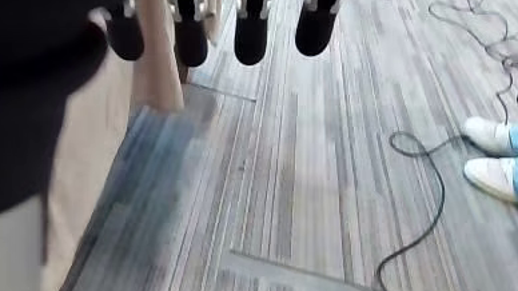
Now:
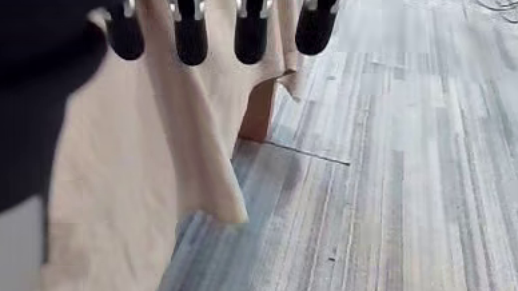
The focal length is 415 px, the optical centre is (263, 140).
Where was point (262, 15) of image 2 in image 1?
on the gripper
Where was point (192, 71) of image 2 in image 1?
hidden
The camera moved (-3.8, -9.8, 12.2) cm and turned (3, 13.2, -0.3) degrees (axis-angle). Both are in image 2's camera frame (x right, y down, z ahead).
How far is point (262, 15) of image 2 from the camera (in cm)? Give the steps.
In image 1: it moves with the camera, so can't triangulate
Depth ≈ 16.3 cm
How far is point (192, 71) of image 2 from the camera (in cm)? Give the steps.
In image 1: hidden, so can't triangulate
Depth ≈ 113.9 cm
